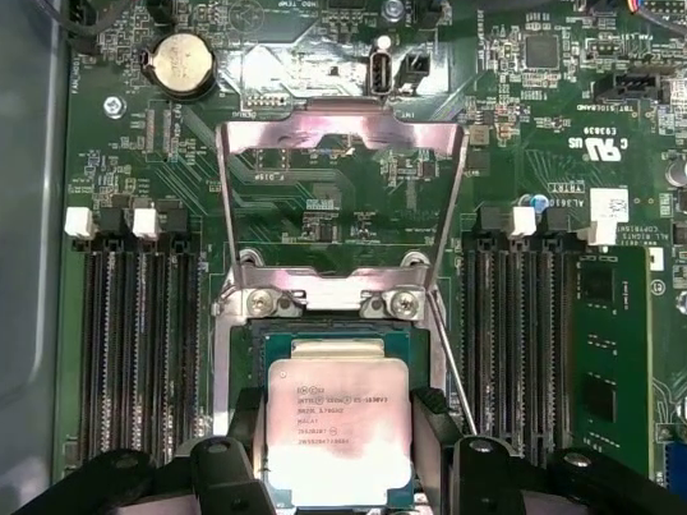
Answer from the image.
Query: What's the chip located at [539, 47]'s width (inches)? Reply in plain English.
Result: The chip located at [539, 47] is approximately 0.5 in in width.
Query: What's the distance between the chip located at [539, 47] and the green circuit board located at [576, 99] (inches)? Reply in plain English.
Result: The distance separating the chip located at [539, 47] and the green circuit board located at [576, 99] is roughly 0.9 in.
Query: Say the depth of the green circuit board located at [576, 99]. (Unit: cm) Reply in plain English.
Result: Relative to the camera, the green circuit board located at [576, 99] sits at a depth of 17.3 cm.
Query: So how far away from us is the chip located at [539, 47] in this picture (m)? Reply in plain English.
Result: Along the camera's viewing axis, the chip located at [539, 47] is 0.174 m out.
